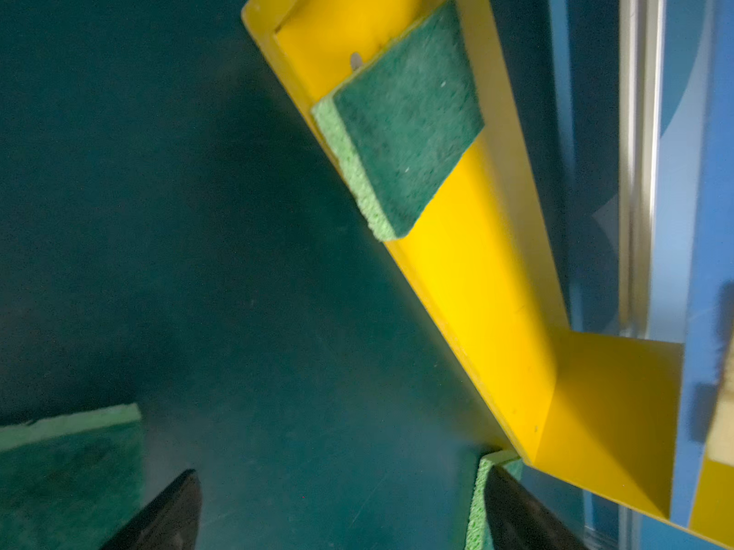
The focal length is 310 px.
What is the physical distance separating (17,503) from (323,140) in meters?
0.170

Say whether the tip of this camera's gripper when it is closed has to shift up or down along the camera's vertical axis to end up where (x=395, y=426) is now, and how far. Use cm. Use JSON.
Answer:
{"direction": "down", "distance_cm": 4.1}

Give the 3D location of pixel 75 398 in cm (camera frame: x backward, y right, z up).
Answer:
(-9.2, -9.8, -3.8)

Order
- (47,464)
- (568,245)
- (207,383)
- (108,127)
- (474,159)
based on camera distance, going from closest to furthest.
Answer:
(47,464)
(108,127)
(207,383)
(474,159)
(568,245)

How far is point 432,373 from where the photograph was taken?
242 mm

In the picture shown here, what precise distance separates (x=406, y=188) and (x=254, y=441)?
14.1 centimetres

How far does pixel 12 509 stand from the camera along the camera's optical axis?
0.071 m

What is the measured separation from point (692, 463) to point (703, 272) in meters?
0.173

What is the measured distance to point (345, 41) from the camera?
16.2 cm

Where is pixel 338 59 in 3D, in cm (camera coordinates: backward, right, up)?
(-16.0, -1.5, 9.7)

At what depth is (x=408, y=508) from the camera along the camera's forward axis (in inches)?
8.90

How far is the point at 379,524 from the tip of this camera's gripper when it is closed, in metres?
0.154

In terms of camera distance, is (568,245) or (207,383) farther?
(568,245)

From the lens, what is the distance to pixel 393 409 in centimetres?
21.1

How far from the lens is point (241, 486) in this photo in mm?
133

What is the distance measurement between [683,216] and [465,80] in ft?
1.318

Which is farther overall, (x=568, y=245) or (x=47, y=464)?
(x=568, y=245)

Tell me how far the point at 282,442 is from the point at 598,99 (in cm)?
49.0

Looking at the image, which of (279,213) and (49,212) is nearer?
(49,212)

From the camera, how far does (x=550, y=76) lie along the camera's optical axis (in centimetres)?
40.3

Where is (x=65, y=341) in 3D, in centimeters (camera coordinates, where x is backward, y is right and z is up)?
(-9.1, -9.9, -2.0)

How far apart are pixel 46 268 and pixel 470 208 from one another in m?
0.246

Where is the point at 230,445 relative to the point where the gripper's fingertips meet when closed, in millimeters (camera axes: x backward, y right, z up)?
(-41, -54, -13)

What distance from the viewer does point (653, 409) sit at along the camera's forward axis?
0.371m

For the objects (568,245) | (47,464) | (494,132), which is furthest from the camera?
(568,245)

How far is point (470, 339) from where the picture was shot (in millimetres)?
263

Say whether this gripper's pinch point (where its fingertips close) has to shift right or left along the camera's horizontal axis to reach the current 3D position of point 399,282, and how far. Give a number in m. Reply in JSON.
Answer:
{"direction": "right", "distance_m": 0.030}
